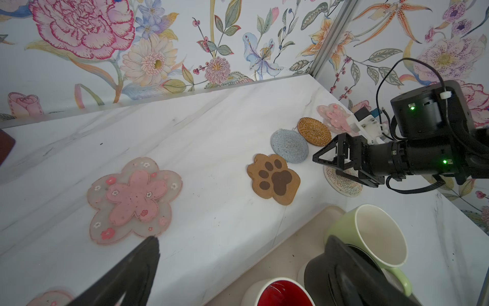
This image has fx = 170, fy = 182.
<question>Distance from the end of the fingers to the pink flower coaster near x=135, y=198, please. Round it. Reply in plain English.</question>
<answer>Measured at the fingertips, my distance to the pink flower coaster near x=135, y=198 is 29 cm.</answer>
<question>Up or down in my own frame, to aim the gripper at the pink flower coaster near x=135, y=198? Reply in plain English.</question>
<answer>In gripper coordinates, the vertical direction toward the pink flower coaster near x=135, y=198 is down.</answer>
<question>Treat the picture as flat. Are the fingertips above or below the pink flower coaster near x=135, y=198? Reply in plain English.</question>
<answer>In the picture, the fingertips are below the pink flower coaster near x=135, y=198.</answer>
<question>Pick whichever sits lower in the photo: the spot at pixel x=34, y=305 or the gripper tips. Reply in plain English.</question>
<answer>The spot at pixel x=34, y=305 is lower in the photo.</answer>
